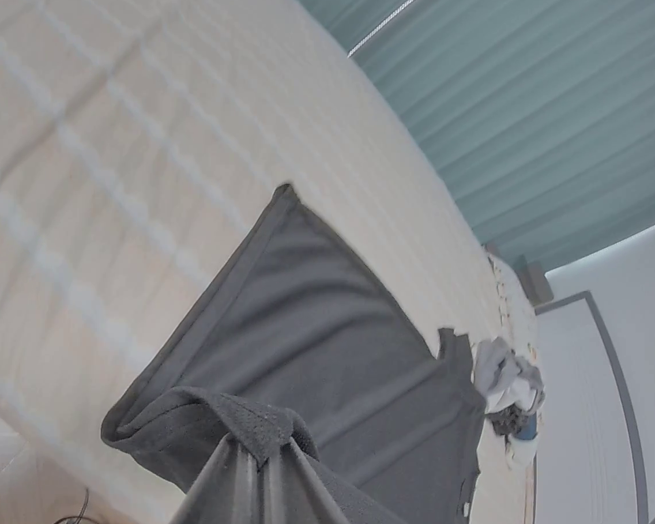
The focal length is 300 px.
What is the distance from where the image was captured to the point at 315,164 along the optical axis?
439mm

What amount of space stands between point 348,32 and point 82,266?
65.13 inches

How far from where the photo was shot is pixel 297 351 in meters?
0.259

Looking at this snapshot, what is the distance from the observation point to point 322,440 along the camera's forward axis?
0.230 meters

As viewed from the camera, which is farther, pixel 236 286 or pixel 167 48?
pixel 167 48

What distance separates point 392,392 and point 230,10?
75.2 cm

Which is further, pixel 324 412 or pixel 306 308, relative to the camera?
pixel 306 308

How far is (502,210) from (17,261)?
76.59 inches

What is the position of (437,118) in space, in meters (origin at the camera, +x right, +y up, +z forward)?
(0.581, 0.721, 1.452)

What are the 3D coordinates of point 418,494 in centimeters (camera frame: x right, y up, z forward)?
(13.1, -29.0, 32.1)

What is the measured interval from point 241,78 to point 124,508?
0.510 m

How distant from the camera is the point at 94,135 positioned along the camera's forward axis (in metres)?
0.184

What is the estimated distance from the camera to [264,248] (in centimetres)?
27.9

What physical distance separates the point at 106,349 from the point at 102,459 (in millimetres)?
70

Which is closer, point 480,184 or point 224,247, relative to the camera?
point 224,247

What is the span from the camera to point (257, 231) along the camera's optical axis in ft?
0.925

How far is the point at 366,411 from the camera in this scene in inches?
11.82

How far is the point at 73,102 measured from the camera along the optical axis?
0.174 metres

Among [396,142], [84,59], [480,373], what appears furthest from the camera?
[396,142]

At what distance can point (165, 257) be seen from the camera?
0.199m

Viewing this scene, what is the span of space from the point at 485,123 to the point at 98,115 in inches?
65.14

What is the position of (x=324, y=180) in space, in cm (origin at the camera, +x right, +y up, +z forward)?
(-0.2, 12.1, 44.0)

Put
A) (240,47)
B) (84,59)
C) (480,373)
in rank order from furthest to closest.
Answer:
1. (480,373)
2. (240,47)
3. (84,59)
